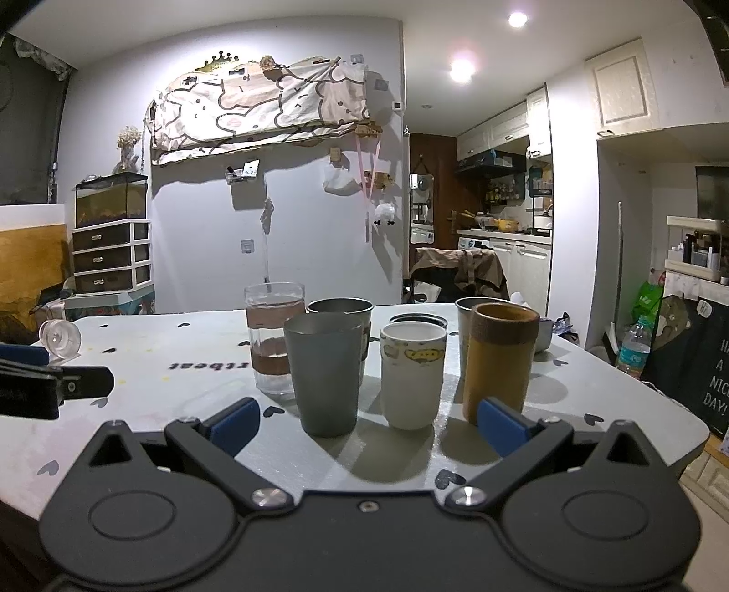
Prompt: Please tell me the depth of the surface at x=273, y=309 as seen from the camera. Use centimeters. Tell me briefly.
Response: Depth: 39 cm.

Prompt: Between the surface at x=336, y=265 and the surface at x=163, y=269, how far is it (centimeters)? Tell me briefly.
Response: About 78 cm apart.

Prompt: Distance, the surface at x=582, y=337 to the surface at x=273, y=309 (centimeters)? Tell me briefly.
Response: roughly 180 cm

